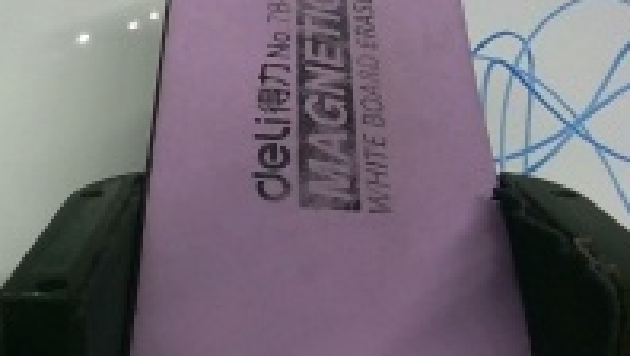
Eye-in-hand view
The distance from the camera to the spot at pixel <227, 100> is 9.3 cm.
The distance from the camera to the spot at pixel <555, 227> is 8.3 cm.
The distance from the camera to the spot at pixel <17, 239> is 13.7 cm.
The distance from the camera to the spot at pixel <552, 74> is 18.9 cm.
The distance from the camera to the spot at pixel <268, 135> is 9.1 cm.
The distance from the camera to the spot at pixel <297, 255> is 8.3 cm.
